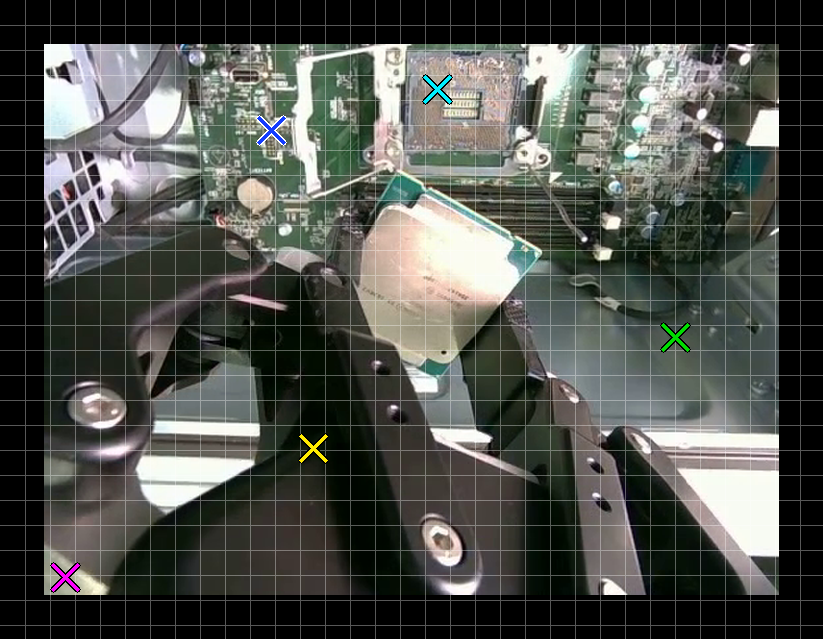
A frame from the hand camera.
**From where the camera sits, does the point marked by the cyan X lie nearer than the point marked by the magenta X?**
no

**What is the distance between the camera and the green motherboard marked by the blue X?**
approx. 27.8 cm

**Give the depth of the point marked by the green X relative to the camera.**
approx. 27.2 cm

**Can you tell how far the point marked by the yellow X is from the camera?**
approx. 7.6 cm

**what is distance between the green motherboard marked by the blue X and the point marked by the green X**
approx. 23.8 cm

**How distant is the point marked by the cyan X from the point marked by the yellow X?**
approx. 23.3 cm

